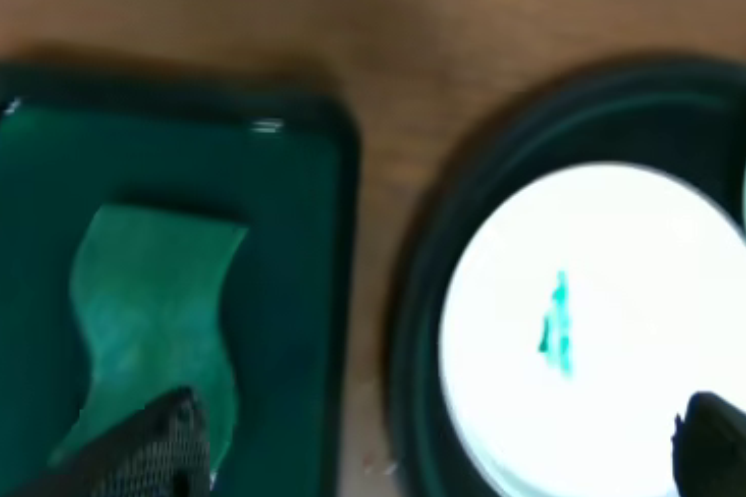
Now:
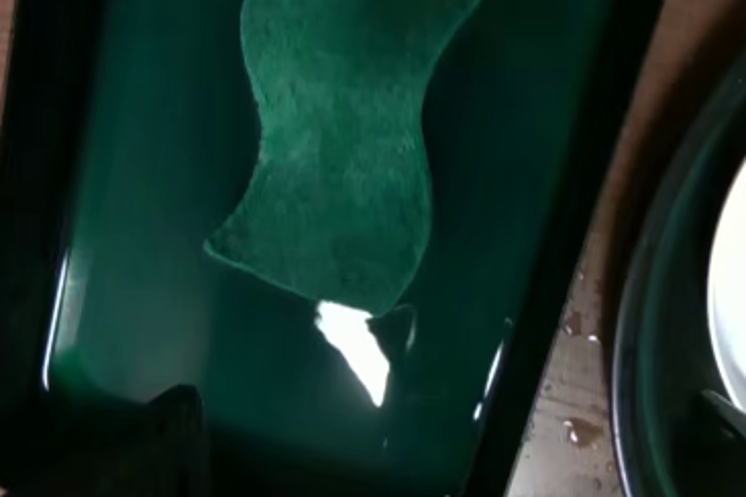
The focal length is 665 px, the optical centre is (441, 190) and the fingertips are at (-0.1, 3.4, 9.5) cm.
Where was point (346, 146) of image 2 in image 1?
[162, 351]
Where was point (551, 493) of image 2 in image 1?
out of view
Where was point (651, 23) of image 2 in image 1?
[352, 230]
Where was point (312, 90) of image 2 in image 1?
[132, 315]
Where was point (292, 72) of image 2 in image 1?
[115, 305]
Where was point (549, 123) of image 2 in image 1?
[313, 309]
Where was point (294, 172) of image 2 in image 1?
[123, 379]
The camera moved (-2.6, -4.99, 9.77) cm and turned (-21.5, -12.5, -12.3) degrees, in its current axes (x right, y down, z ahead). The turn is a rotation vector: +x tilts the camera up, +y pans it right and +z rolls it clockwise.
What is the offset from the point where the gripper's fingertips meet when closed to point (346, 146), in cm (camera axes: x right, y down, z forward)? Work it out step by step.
Same point in image 1: (162, 351)
Lens distortion: small
Corrected for the turn = (162, 351) rotated by (21.5, 12.5, 12.3) degrees = (322, 53)
Shift in y = 53 - 146 = -93 px
Pixels from centre = 53 - 190 = -137 px
Depth = (focal length * move down - pixels from centre * move ahead) / shift = (665 * (-4.99) - (-137) * 9.77) / (-93) = (-3318.35 - (-1338.49)) / (-93) = -1979.86 / (-93) = 21.3 cm
Right of the camera = (x - centre x) * depth / focal length = (346 - 441) * 21.3 / 665 = -3.0 cm
Down from the camera = (y - centre y) * depth / focal length = (146 - 190) * 21.3 / 665 = -1.4 cm
Offset = (right, down, depth) - fingertips = (-3.0, -1.4, 21.3) - (-0.1, 3.4, 9.5) = (-2.9, -4.8, 11.8) cm
Would the fingertips close on that exact spot? no
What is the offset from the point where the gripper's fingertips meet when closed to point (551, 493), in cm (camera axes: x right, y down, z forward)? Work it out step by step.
Same point in image 1: out of view, so can't triangulate
Estimated depth: about 26.9 cm
Right of the camera: about 4.5 cm
Down from the camera: about 12.4 cm
Offset = (right, down, depth) - fingertips = (4.5, 12.4, 26.9) - (-0.1, 3.4, 9.5) = (4.6, 9.0, 17.4) cm
Would the fingertips close on that exact spot? no
